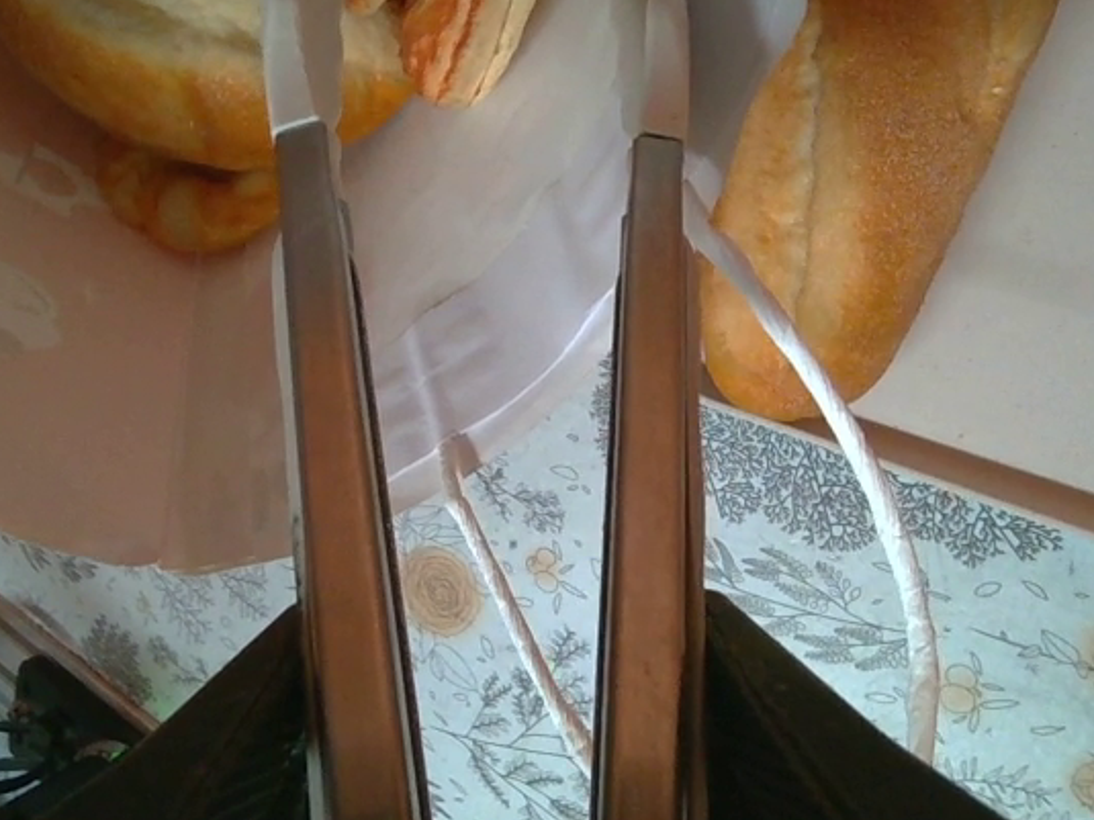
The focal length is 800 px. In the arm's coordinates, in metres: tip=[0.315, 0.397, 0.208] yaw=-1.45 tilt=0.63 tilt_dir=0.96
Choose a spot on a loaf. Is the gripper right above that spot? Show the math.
Loaf: at (915, 115)
Spot straight below the gripper: (504, 634)
Error right in the image ~ 0.040 m
Error up in the image ~ 0.086 m
Image right, in the arm's axes = (cos(yaw), sin(yaw)) = (cos(-1.45), sin(-1.45)) = (0.121, -0.993)
Image up, in the arm's axes = (-sin(yaw), cos(yaw)) = (0.993, 0.121)
Move = error right * image right + error up * image up = 0.040 * (0.121, -0.993) + 0.086 * (0.993, 0.121) = (0.090, -0.029) m
New position = tip + move = (0.315, 0.397) + (0.090, -0.029) = (0.405, 0.368) m
Distance to move = sqrt(0.090**2 + (-0.029)**2) = 0.095 m
Lined up (within 0.02 m)? 0.095 >= 0.02, so no
